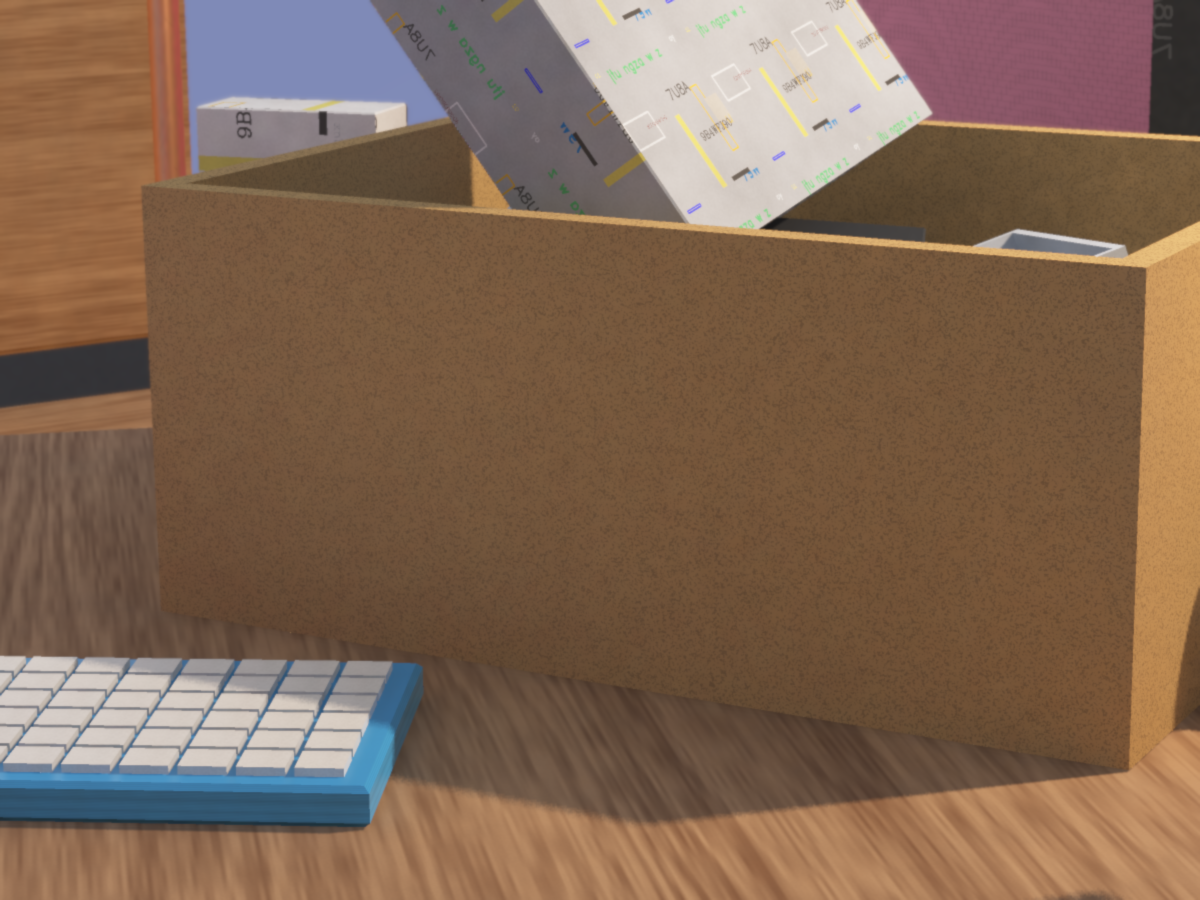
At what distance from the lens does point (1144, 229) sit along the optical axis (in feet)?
4.088

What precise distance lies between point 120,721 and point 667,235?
0.821ft

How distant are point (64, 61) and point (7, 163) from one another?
96 millimetres

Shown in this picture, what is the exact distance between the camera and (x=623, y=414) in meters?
1.053

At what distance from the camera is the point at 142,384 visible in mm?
4693

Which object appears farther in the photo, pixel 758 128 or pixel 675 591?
pixel 758 128

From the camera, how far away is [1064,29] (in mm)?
5412

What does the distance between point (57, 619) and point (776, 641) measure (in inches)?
11.93

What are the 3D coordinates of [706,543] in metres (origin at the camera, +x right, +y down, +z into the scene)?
(0.038, 0.033, 1.048)

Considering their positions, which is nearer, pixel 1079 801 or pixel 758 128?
pixel 1079 801

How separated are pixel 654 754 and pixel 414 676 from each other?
0.098 metres

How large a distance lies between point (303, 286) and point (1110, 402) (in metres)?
0.316

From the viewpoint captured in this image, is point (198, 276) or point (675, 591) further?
point (198, 276)

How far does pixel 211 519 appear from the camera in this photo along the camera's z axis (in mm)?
1153

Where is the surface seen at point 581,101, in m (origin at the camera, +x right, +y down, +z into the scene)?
(-0.007, -0.126, 1.070)

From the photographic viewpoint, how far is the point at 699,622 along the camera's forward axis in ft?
3.465

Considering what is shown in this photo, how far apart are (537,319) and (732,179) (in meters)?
0.098

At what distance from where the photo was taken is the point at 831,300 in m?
1.004

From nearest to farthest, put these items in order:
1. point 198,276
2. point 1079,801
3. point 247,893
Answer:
point 247,893, point 1079,801, point 198,276

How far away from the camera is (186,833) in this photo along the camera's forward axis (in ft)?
3.088

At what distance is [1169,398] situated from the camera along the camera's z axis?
0.983 m

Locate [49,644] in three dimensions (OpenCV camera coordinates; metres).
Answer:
(-0.211, 0.075, 1.136)

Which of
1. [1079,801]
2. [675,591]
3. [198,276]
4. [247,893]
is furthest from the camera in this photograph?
[198,276]
